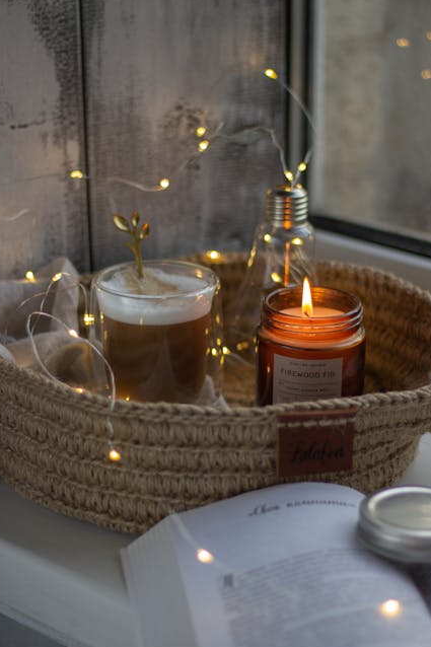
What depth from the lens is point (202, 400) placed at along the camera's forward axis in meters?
0.82

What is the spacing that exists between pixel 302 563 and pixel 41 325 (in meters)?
0.41

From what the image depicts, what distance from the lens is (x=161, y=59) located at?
975 millimetres

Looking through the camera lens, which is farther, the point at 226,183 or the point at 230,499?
the point at 226,183

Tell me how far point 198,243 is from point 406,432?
1.53 feet

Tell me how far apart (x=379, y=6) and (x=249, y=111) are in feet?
0.91

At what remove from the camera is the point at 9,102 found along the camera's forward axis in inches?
34.2

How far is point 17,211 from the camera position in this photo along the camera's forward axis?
0.91m

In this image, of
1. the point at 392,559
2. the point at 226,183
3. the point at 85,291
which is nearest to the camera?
the point at 392,559

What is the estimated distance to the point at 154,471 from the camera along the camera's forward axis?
0.65 metres

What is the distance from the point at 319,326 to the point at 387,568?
221 millimetres

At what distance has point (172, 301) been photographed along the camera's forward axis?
0.76 m

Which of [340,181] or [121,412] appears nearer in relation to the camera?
[121,412]

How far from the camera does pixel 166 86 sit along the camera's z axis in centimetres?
99

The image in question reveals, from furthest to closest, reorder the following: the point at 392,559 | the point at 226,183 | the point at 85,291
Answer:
1. the point at 226,183
2. the point at 85,291
3. the point at 392,559

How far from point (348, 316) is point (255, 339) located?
0.45 ft

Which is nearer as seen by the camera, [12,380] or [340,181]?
[12,380]

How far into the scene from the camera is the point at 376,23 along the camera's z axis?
3.98ft

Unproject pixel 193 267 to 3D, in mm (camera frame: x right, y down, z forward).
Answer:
(-20, -51, 851)

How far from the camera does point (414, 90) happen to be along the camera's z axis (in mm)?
1200

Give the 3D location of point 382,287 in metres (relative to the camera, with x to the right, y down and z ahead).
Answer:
(0.16, -0.03, 0.90)

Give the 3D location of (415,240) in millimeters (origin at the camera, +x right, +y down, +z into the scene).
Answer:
(232, -96, 1097)

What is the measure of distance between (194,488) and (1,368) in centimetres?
17
